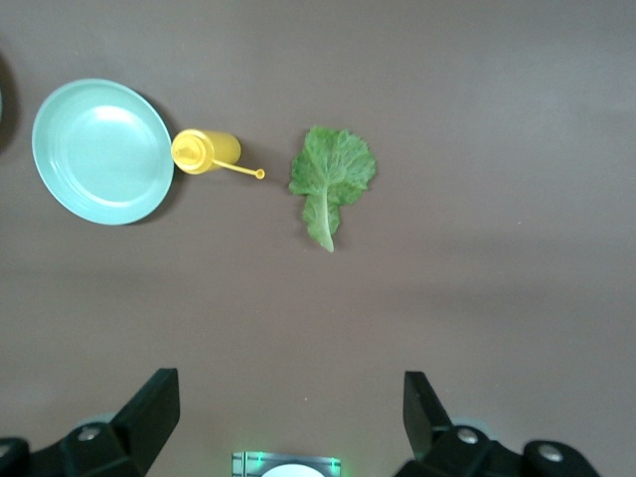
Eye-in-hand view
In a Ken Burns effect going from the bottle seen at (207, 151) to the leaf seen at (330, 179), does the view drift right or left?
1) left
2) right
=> 2
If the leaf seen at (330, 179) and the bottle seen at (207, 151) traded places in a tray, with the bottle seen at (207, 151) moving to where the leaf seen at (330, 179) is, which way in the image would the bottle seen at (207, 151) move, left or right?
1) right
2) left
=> 1
